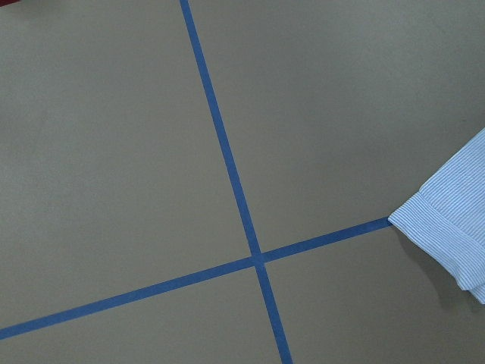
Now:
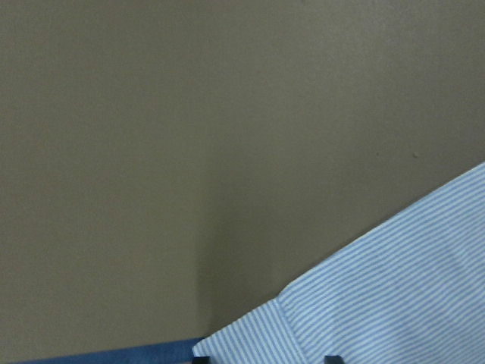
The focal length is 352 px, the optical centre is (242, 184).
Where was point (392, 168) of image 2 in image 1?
[452, 127]
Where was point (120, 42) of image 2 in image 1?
[322, 108]
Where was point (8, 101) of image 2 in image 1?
[289, 139]
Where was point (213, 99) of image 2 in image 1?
[364, 119]
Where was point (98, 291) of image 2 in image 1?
[342, 202]
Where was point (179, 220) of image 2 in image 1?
[365, 168]
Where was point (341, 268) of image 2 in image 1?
[443, 174]
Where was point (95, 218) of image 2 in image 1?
[332, 174]
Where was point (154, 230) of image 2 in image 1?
[356, 174]
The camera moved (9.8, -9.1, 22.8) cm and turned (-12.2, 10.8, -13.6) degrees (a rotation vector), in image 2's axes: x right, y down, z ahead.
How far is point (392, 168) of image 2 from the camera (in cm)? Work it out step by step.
Match in image 1: (452, 127)
Lens distortion: small
Without the rotation = (452, 127) rotated by (12.2, -10.8, 13.6) degrees = (393, 98)
Parallax in y = 98 − 168 = -70 px
Pixels from centre = 98 − 184 = -86 px
Depth = (focal length × move down − pixels from centre × move ahead) ÷ parallax = (352 × (-9.1) − (-86) × 22.8) ÷ (-70) = (-3203.2 − (-1960.8)) ÷ (-70) = -1242.4 ÷ (-70) = 17.7 cm
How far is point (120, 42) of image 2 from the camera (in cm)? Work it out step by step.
Match in image 1: (322, 108)
Lens distortion: small
Without the rotation = (322, 108) rotated by (12.2, -10.8, 13.6) degrees = (283, 43)
Parallax in x = 283 − 120 = 163 px
Pixels from centre = 283 − 242 = 41 px
Depth = (focal length × move right − pixels from centre × move ahead) ÷ parallax = (352 × 9.8 − 41 × 22.8) ÷ 163 = (3449.6 − 934.8) ÷ 163 = 2514.8 ÷ 163 = 15.4 cm
